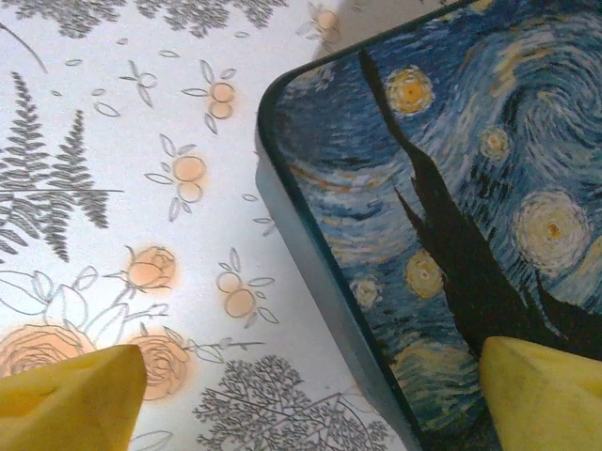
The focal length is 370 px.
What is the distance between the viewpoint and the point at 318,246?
0.291 ft

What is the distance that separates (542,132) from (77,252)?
167mm

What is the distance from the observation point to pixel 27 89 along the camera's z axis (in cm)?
14.7

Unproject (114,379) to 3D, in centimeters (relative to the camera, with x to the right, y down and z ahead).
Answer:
(-4.6, 3.7, 8.8)

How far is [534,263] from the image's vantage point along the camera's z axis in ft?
0.318

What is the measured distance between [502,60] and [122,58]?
0.145 metres

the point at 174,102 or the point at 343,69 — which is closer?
the point at 343,69

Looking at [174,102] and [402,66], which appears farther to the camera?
[174,102]

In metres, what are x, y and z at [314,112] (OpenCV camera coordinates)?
(0.003, -0.028, 0.090)

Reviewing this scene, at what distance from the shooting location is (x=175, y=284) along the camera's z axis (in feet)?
0.499

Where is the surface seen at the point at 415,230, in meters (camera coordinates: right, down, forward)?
(0.028, 0.001, 0.092)

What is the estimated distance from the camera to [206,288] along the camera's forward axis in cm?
15.4

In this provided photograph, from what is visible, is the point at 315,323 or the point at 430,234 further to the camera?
the point at 315,323

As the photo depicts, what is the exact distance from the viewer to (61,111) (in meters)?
0.149

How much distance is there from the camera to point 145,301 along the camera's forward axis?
15.0cm

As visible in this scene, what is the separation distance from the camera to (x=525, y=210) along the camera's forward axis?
0.319 ft

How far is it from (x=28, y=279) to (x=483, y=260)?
0.163 m

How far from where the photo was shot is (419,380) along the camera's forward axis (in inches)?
3.54

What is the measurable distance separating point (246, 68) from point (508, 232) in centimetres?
12.7

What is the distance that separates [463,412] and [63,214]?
15.6 centimetres
